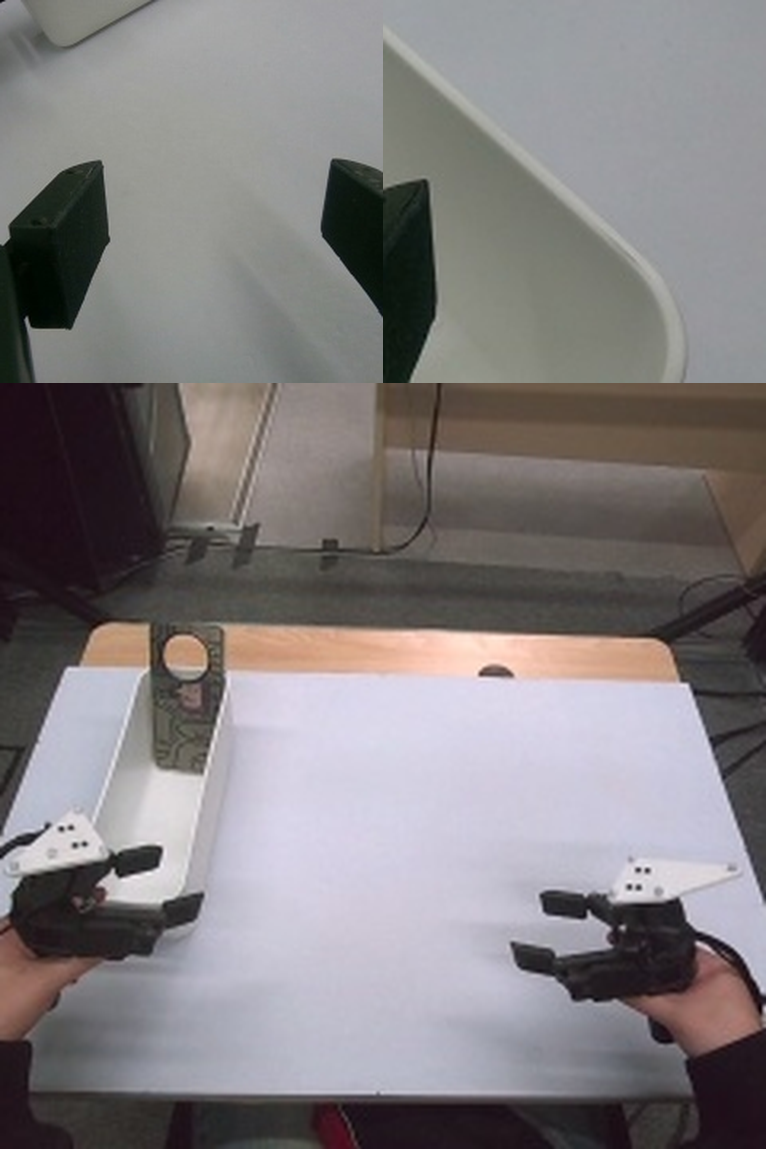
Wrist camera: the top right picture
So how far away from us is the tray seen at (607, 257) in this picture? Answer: 10.8 cm.
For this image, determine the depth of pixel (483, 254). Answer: 14.7 cm.
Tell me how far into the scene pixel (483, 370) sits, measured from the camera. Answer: 18.2 cm.
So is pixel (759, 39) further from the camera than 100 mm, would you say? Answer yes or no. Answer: Yes.
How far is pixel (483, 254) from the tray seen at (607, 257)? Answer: 4.9 cm.
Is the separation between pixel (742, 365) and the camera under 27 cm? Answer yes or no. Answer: Yes.
